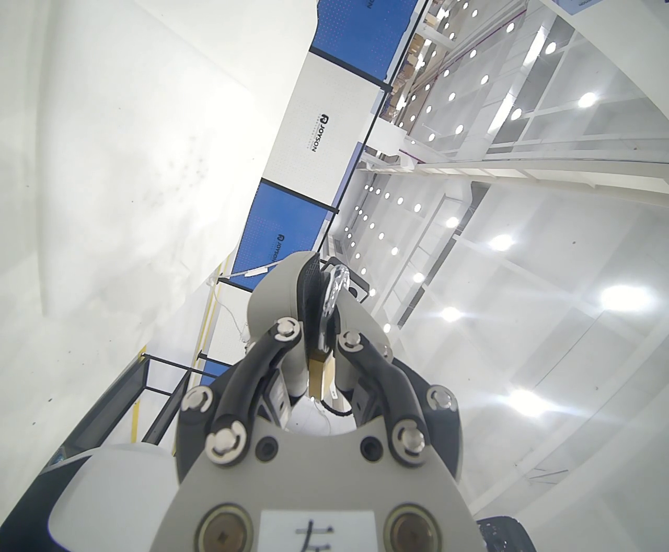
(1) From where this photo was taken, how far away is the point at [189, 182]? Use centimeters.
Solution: 28.3cm
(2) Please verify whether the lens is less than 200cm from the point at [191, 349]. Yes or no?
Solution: No
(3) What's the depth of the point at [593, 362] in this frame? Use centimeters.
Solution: 475.5cm
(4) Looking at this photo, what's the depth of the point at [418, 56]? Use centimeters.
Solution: 1069.6cm
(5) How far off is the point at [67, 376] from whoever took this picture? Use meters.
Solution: 0.208m
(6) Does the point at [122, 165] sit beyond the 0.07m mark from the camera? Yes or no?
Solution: Yes
